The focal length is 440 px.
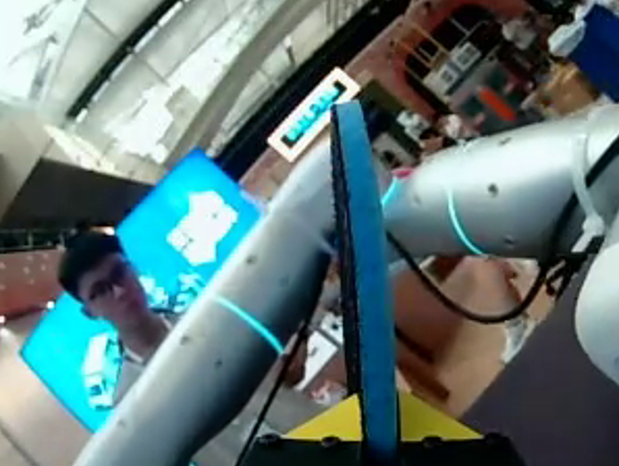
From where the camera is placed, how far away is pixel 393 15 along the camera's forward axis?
633.0 centimetres

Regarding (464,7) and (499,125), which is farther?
(464,7)

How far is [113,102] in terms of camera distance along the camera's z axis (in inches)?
219.90

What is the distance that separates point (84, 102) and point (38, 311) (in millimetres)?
2861

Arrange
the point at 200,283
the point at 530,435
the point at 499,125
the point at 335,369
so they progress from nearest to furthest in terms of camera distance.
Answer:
the point at 530,435
the point at 200,283
the point at 335,369
the point at 499,125

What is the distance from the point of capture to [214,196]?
1557 mm

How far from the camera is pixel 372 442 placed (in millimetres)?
86

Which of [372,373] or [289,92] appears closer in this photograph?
[372,373]

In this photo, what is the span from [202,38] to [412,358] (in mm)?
5302

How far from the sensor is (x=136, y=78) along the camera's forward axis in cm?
557.8

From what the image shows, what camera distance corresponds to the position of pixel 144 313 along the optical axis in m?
1.046

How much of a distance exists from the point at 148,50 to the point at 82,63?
101.1 centimetres

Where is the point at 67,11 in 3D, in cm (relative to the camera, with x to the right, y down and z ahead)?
(-285.8, -243.7, 396.1)

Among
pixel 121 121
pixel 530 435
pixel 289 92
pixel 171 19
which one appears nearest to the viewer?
pixel 530 435

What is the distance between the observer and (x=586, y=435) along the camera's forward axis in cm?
52.5

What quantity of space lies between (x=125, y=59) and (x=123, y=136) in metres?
1.229

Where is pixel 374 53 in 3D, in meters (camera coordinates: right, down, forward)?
(0.955, -2.829, 6.424)

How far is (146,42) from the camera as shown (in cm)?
527.2

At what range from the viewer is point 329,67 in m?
6.763

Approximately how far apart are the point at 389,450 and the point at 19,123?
18.388ft

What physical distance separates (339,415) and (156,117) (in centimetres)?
670.9

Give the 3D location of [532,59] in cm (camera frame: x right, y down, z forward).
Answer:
(296.9, -241.4, 508.3)

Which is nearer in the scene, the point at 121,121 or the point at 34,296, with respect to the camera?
the point at 34,296
